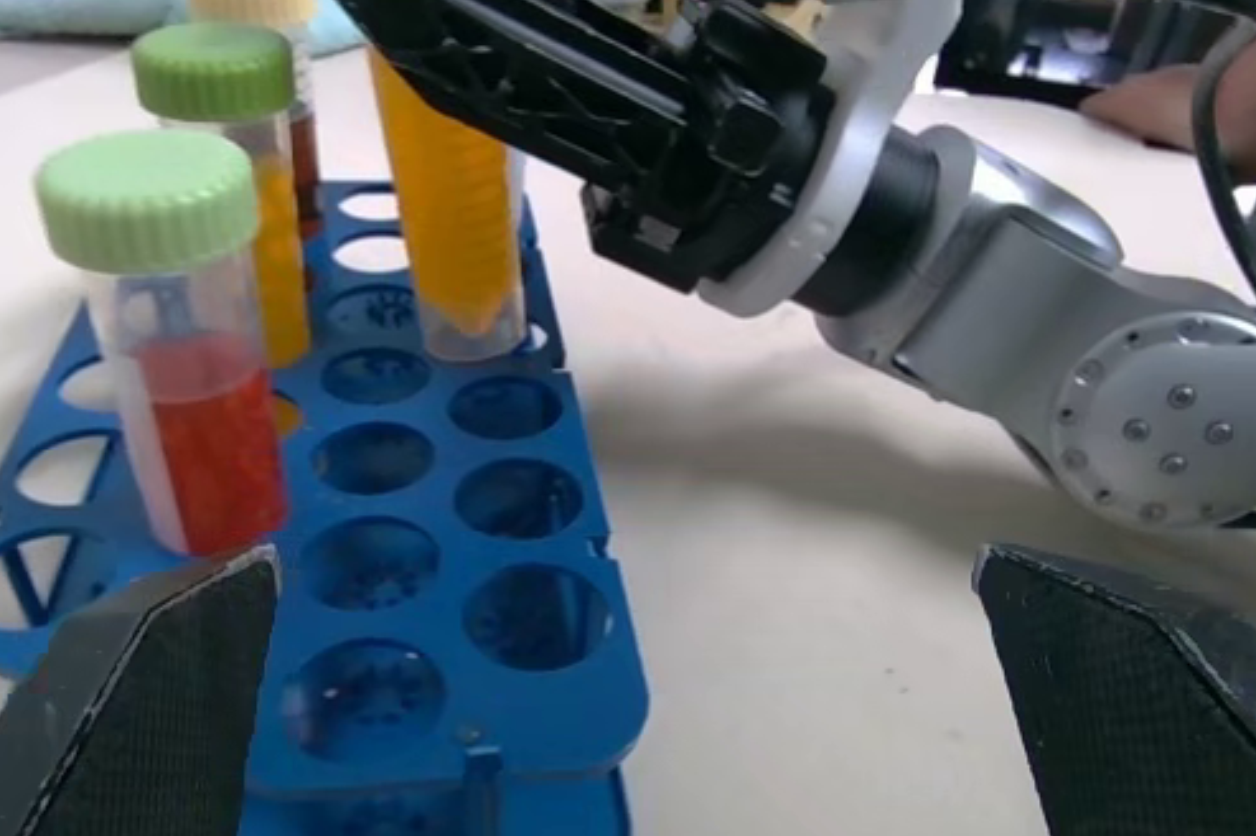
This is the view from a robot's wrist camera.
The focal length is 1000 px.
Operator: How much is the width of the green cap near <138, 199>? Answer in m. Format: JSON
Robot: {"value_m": 0.035}
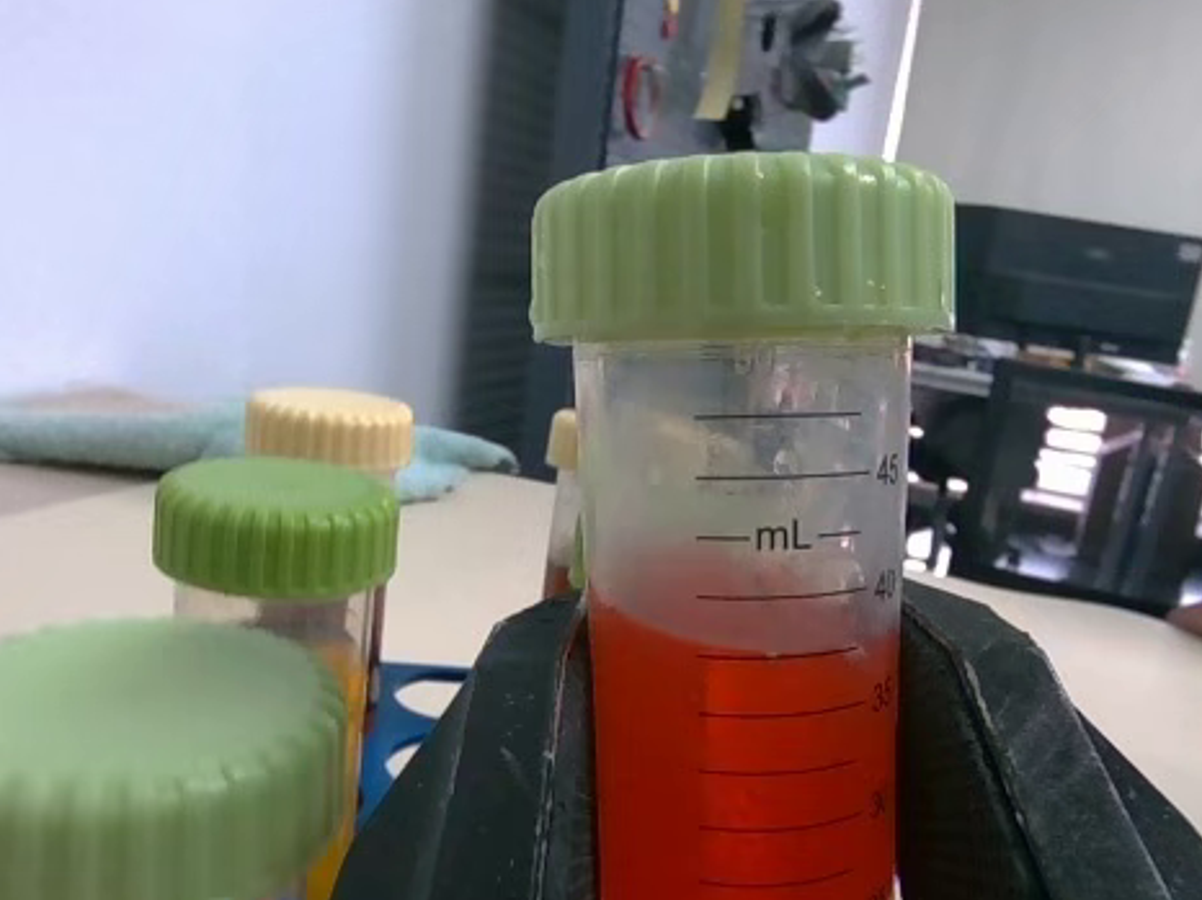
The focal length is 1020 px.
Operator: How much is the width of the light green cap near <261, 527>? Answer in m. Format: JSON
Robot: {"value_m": 0.035}
